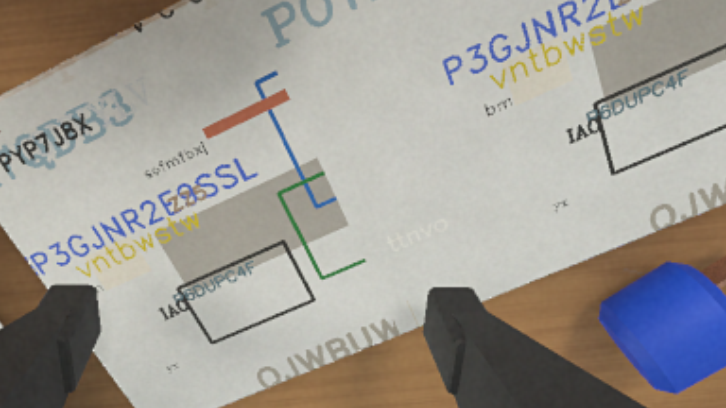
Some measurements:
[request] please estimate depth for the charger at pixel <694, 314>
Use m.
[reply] about 0.150 metres
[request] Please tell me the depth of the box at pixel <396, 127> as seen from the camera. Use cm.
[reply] about 12.2 centimetres
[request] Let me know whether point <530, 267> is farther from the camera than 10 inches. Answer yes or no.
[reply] no
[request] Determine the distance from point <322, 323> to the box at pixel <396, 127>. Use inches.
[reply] about 1.8 inches
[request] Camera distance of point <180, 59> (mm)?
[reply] about 110 millimetres
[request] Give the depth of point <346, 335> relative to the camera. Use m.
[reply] about 0.137 metres
